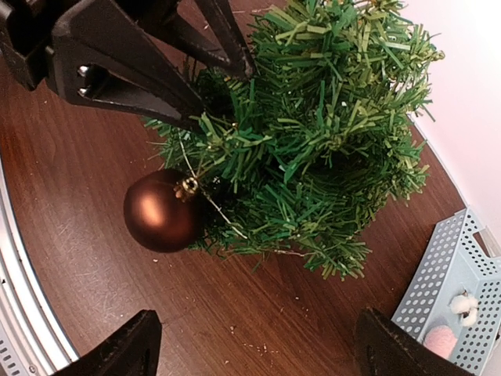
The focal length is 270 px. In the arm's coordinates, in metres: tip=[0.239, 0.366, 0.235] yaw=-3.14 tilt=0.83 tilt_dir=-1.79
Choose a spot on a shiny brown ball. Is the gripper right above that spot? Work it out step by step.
Shiny brown ball: pixel (162, 219)
Where the gripper would land: (214, 302)
Gap right in the picture ≈ -0.042 m
Gap up in the picture ≈ 0.048 m
Picture right, in the arm's axes = (cos(yaw), sin(yaw)) = (cos(-3.14), sin(-3.14)) = (-1.000, -0.002)
Picture up, in the arm's axes = (-sin(yaw), cos(yaw)) = (0.002, -1.000)
Move = gap right × picture right + gap up × picture up = -0.042 × (-1.000, -0.002) + 0.048 × (0.002, -1.000) = (0.042, -0.048) m
New position = tip + move = (0.239, 0.366) + (0.042, -0.048) = (0.281, 0.318) m
Distance to move = √(0.042² + (-0.048)²) = 0.064 m
Lined up (within 0.02 m)? 0.064 ≥ 0.02, so no
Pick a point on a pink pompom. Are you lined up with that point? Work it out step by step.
Pink pompom: pixel (441, 341)
Where the gripper would land: (214, 302)
Gap right in the picture ≈ 0.343 m
Gap up in the picture ≈ -0.101 m
Picture right, in the arm's axes = (cos(yaw), sin(yaw)) = (cos(-3.14), sin(-3.14)) = (-1.000, -0.002)
Picture up, in the arm's axes = (-sin(yaw), cos(yaw)) = (0.002, -1.000)
Move = gap right × picture right + gap up × picture up = 0.343 × (-1.000, -0.002) + (-0.101) × (0.002, -1.000) = (-0.343, 0.100) m
New position = tip + move = (0.239, 0.366) + (-0.343, 0.100) = (-0.104, 0.466) m
Distance to move = √((-0.343)² + 0.100²) = 0.357 m
Lined up (within 0.02 m)? 0.357 ≥ 0.02, so no
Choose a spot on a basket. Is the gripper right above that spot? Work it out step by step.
Basket: pixel (423, 301)
Where the gripper would land: (214, 302)
Gap right in the picture ≈ 0.275 m
Gap up in the picture ≈ -0.023 m
Picture right, in the arm's axes = (cos(yaw), sin(yaw)) = (cos(-3.14), sin(-3.14)) = (-1.000, -0.002)
Picture up, in the arm's axes = (-sin(yaw), cos(yaw)) = (0.002, -1.000)
Move = gap right × picture right + gap up × picture up = 0.275 × (-1.000, -0.002) + (-0.023) × (0.002, -1.000) = (-0.275, 0.022) m
New position = tip + move = (0.239, 0.366) + (-0.275, 0.022) = (-0.036, 0.388) m
Distance to move = √((-0.275)² + 0.022²) = 0.276 m
Lined up (within 0.02 m)? 0.276 ≥ 0.02, so no
